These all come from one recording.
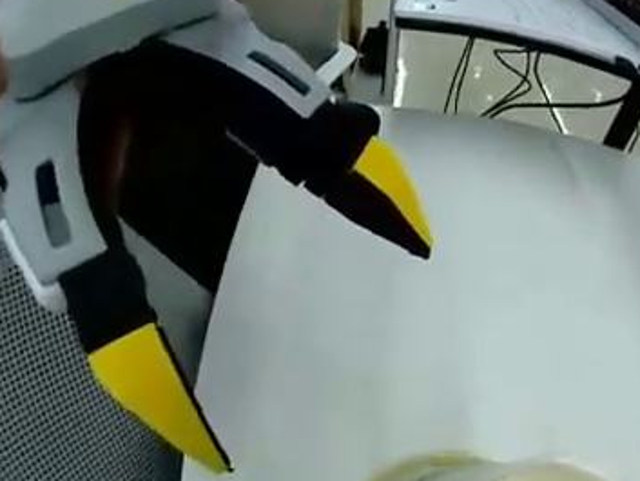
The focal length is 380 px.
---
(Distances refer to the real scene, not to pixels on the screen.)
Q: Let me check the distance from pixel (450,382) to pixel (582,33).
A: 337 mm
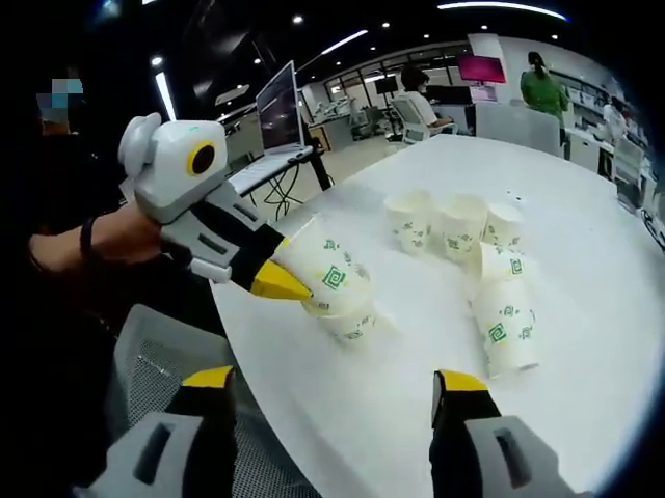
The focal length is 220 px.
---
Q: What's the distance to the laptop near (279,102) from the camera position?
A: 461 mm
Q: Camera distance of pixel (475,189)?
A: 414 mm
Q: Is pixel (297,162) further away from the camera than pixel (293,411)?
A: yep
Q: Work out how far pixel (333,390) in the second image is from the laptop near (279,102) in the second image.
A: 654 mm
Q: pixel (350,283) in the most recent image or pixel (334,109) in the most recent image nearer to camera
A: pixel (350,283) in the most recent image
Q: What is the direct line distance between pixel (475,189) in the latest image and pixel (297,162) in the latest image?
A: 429 mm
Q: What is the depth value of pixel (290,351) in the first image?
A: 245 mm
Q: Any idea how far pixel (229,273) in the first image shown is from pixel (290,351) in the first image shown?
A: 84 mm
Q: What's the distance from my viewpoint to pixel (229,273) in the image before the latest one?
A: 291 mm
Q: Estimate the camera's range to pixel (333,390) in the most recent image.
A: 213 mm
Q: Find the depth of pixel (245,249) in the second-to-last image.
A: 304 mm
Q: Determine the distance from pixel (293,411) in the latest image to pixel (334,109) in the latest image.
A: 5582 mm
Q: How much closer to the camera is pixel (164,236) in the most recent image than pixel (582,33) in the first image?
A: 125 mm
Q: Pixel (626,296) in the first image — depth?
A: 249 mm
